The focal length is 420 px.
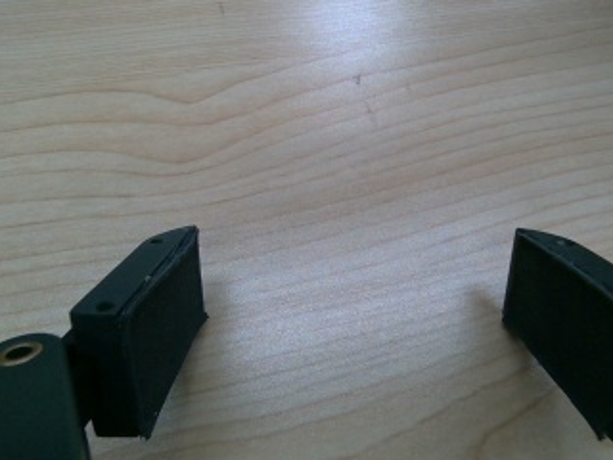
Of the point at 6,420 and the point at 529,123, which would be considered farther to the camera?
the point at 529,123

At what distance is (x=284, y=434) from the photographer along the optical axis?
0.091 meters

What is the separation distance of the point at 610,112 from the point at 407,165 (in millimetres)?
73

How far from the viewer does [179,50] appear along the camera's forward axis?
0.152 metres

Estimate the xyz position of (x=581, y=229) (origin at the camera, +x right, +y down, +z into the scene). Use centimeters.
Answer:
(7.7, 0.0, 11.3)

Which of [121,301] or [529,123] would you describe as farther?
[529,123]

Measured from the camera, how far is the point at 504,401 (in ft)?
0.304

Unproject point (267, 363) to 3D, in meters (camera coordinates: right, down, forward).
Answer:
(-0.009, 0.031, 0.098)

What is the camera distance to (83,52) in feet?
0.500

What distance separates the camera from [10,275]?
4.36 inches

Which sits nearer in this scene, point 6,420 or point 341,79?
point 6,420

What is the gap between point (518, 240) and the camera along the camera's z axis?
0.272 ft

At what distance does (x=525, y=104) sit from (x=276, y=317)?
10.8cm

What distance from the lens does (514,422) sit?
0.090m

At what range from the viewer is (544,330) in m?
0.075

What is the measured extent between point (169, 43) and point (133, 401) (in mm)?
134

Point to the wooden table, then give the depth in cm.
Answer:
(315, 123), 13.4 cm
